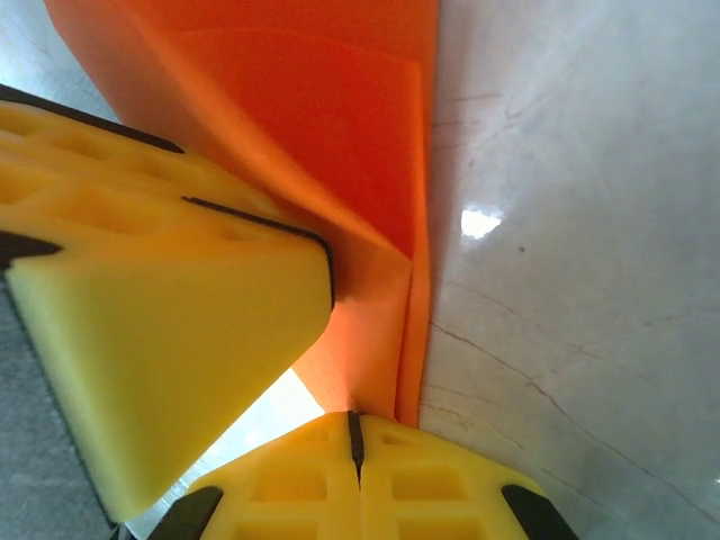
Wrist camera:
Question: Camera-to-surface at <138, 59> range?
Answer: 3.1 inches

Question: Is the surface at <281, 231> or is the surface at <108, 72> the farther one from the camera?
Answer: the surface at <108, 72>

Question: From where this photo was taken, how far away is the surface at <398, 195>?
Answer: 2.3 inches

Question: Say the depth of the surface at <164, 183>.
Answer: 2.5 inches

